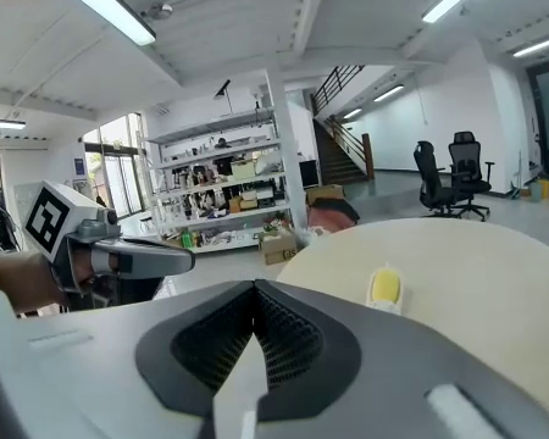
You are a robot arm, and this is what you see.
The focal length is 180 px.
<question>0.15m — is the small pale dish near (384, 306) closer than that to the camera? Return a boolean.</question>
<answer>false</answer>
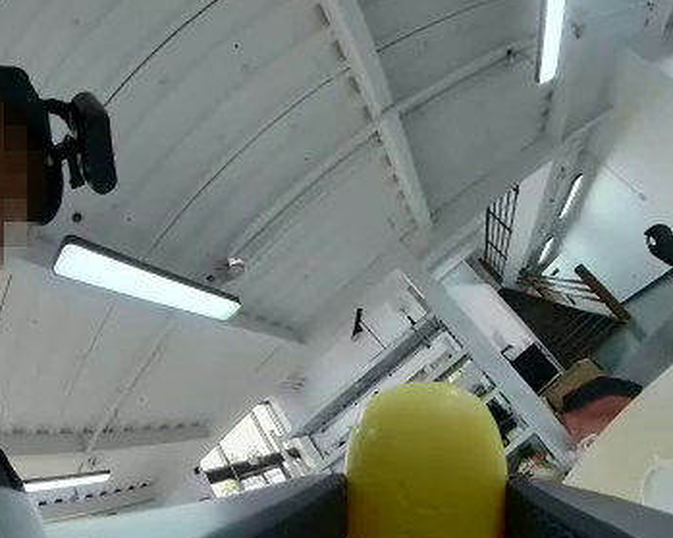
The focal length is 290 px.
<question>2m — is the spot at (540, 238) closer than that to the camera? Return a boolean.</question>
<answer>false</answer>
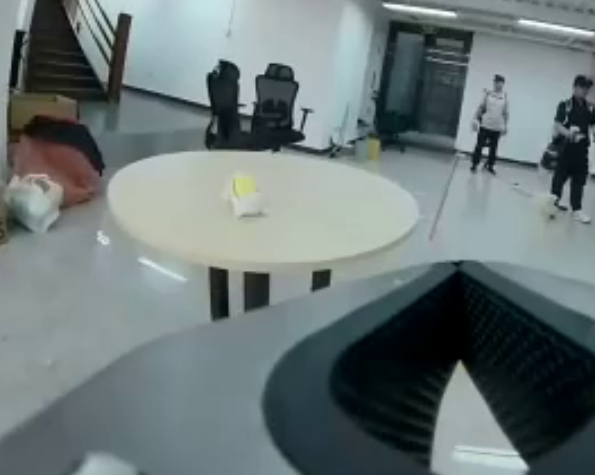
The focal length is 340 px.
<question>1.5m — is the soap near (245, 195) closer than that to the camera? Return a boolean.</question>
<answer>true</answer>
